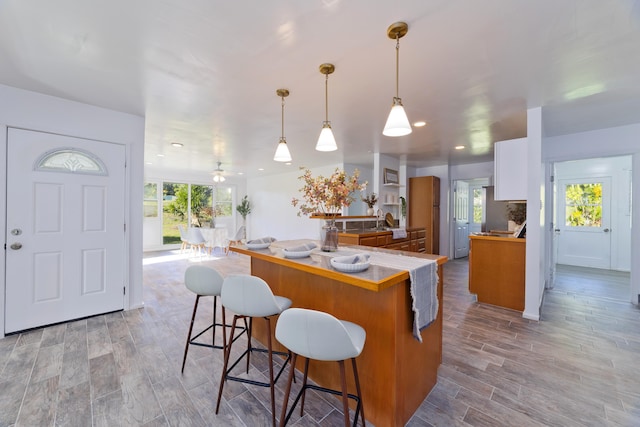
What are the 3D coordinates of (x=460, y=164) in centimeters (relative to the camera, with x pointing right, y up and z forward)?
(358, 125, 675)

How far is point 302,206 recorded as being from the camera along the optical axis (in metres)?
2.26

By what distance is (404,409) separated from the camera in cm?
160

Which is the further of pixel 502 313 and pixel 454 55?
pixel 502 313

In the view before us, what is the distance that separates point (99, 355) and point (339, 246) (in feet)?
7.70

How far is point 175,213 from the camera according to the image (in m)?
8.44

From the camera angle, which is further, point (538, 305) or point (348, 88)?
point (538, 305)

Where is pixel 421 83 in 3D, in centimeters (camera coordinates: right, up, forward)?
(96, 124, 252)

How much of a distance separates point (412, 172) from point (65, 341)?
7.31 meters

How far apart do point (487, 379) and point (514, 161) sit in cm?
266

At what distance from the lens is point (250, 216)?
33.1 ft

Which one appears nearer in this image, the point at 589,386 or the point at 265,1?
the point at 265,1

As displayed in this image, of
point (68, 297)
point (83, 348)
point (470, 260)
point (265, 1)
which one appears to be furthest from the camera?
point (470, 260)

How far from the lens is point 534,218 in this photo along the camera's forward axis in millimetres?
3137

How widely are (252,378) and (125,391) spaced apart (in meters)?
0.88

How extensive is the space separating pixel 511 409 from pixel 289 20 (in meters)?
2.89

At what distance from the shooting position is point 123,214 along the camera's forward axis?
3.33m

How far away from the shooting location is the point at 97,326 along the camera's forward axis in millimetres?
2898

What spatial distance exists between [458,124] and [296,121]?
226 centimetres

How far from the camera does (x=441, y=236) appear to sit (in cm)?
691

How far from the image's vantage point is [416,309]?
1.51m

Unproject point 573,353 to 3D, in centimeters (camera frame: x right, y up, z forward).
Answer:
(229, -127, 239)

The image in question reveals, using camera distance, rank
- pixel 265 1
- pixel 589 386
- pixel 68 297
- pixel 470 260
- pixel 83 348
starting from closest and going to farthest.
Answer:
pixel 265 1
pixel 589 386
pixel 83 348
pixel 68 297
pixel 470 260
